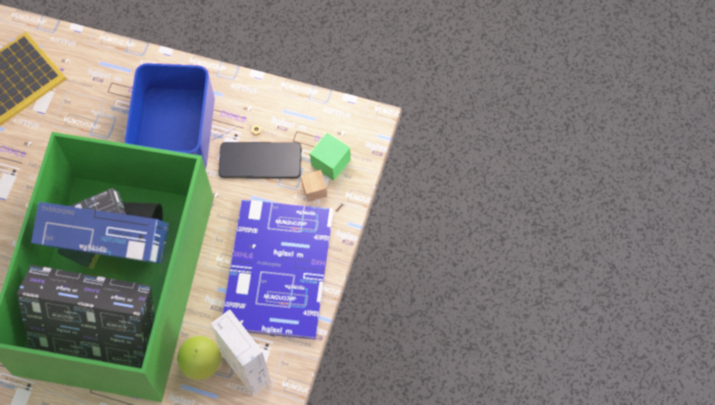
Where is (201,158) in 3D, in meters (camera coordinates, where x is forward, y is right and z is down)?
(2.161, -0.260, -0.074)

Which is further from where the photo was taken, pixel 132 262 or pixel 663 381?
pixel 663 381

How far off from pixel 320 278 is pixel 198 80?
1.445 ft

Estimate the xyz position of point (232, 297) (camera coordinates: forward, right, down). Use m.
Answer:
(2.226, -0.214, 0.162)

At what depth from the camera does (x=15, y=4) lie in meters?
3.238

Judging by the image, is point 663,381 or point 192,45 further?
point 192,45

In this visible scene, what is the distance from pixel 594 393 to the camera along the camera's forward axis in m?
2.805

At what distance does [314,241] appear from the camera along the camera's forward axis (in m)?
2.265

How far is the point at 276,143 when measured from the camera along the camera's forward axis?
2350 millimetres

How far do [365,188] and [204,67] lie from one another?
36.1cm

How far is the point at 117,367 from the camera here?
201.7 cm

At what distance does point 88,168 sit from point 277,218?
34.4cm

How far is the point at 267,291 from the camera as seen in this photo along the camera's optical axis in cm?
222.9

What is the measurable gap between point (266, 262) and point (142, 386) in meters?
0.313

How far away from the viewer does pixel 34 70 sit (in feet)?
7.924

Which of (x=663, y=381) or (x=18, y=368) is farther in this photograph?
(x=663, y=381)

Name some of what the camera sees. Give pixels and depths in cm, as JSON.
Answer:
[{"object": "box", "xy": [100, 233], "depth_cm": 208.1}, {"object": "phone", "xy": [260, 160], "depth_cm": 233.7}]

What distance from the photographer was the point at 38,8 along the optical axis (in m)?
3.231
